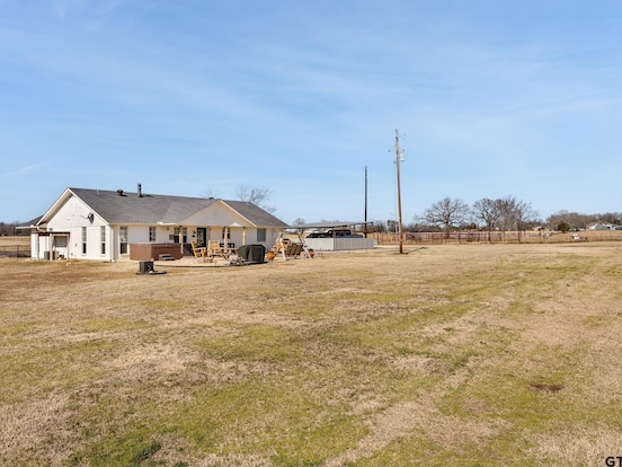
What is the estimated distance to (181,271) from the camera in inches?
799

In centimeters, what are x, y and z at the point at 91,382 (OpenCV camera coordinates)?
(-265, 180, 534)

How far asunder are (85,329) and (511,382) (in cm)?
712

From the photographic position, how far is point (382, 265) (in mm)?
22682

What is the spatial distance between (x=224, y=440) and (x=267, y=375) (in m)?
1.78

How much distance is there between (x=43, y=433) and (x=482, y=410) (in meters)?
4.28

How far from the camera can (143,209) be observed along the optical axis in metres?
31.4

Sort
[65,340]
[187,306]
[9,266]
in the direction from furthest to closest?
[9,266], [187,306], [65,340]

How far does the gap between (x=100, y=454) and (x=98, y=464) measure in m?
0.16

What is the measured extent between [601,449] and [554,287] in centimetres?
1170

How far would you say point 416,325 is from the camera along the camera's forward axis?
340 inches

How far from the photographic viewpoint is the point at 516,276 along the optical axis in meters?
17.0

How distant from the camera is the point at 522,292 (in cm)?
1315

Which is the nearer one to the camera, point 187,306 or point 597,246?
point 187,306

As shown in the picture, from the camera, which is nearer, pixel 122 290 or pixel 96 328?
pixel 96 328

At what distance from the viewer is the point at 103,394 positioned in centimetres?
498

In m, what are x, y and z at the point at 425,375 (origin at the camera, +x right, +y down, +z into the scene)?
(1.48, 1.83, 5.82)

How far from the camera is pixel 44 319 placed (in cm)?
909

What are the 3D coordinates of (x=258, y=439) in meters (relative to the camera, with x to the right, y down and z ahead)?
(-0.47, 1.83, 3.98)

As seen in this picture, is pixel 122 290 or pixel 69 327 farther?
pixel 122 290

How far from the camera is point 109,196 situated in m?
32.2

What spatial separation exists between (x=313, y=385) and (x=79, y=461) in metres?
2.61

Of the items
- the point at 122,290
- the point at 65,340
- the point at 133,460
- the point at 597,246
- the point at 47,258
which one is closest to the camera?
the point at 133,460
